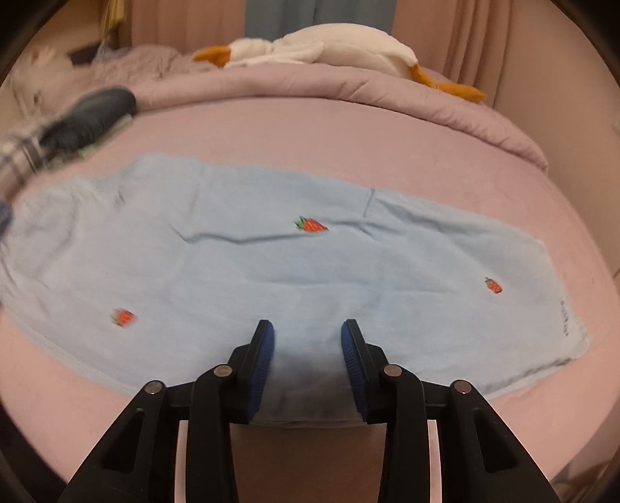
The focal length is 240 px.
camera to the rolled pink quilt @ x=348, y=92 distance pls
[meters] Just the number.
0.37

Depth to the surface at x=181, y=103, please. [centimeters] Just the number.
37

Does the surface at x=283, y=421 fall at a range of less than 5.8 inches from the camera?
Yes

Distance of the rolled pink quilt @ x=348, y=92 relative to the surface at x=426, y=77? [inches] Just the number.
12

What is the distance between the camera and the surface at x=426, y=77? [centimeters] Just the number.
45

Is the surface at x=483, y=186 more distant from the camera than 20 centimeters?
Yes

